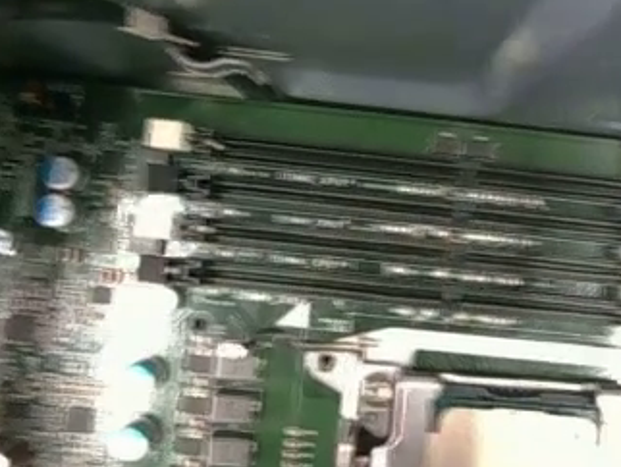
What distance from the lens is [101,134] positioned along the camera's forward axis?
0.643 ft

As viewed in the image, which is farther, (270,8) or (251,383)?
(251,383)

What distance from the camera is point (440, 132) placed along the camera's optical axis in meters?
0.191

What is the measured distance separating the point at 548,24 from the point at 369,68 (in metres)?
0.054

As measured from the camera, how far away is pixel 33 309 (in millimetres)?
196

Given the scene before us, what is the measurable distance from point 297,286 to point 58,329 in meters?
0.060

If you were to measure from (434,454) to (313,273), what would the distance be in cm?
5.3

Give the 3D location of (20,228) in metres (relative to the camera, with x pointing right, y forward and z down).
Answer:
(-0.071, 0.196, -0.001)

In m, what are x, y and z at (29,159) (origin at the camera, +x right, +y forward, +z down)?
(-0.069, 0.197, -0.018)

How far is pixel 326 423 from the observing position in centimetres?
19.1

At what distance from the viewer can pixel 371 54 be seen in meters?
0.159

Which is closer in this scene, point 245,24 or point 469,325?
point 245,24

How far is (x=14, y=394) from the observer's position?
0.195 metres

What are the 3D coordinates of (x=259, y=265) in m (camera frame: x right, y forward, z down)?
(-0.012, 0.191, 0.008)

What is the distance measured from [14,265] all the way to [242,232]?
0.186ft

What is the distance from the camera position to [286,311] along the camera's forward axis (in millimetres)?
192

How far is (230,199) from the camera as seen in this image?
0.190m

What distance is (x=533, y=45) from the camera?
13.4 cm

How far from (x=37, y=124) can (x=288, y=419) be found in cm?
9.6
